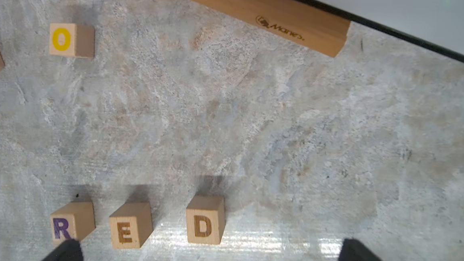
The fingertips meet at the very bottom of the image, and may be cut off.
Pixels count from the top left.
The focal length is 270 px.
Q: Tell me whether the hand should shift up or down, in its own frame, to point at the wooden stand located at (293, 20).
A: The gripper should go up.
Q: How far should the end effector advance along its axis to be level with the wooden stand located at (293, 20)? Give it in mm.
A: Something like 128 mm.
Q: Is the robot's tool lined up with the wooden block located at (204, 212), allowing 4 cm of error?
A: nope
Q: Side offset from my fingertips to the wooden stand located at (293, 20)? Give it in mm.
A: Probably 52 mm right.
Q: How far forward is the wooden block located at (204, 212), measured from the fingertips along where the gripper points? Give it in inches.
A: 4.3 in or so.
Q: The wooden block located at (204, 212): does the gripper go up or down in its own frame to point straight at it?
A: It's down.
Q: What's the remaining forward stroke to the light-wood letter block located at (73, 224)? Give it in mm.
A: About 125 mm.
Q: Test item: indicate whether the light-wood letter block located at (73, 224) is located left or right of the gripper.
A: The light-wood letter block located at (73, 224)? left.
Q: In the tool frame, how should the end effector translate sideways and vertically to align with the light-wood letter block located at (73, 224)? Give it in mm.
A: It's 143 mm left and 135 mm down.
